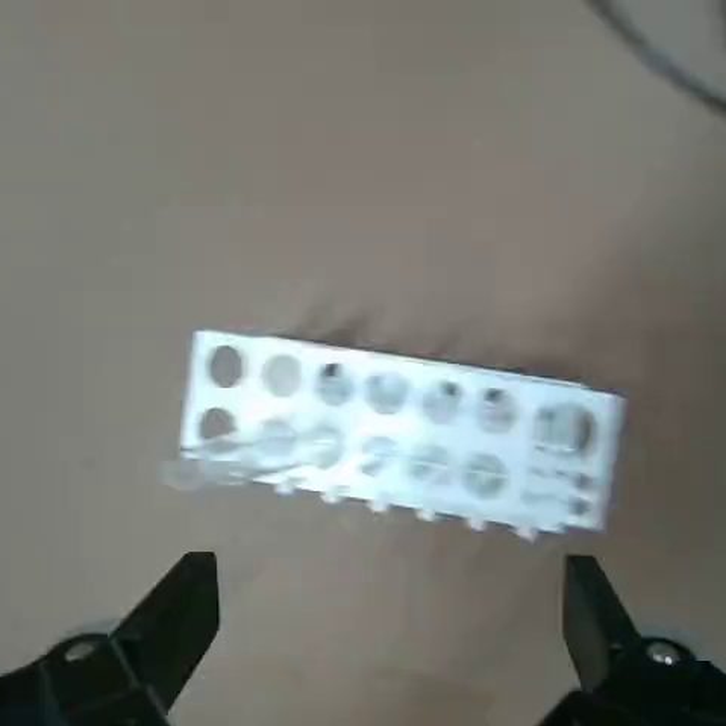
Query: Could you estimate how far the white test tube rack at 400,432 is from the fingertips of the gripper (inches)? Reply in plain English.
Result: Straight-line range from the fingertips to the white test tube rack at 400,432: 6.1 in.
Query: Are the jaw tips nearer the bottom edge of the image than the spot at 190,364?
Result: Yes.
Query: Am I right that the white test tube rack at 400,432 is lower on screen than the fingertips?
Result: No.
